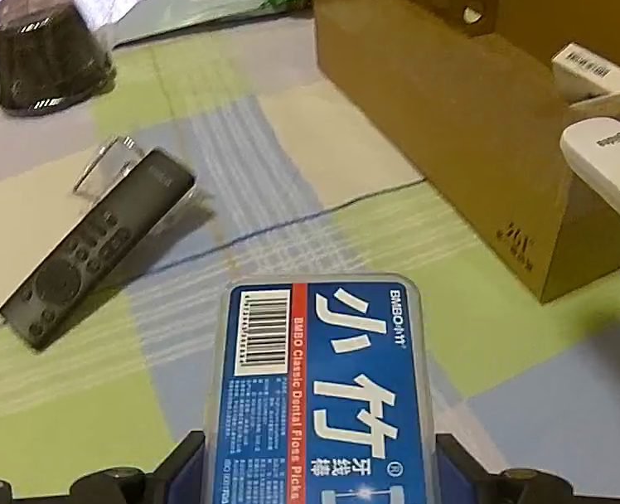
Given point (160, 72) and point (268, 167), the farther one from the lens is point (160, 72).
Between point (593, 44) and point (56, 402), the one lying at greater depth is point (593, 44).
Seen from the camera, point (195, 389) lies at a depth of 32.5 cm.
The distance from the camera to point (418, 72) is 39.5 cm.
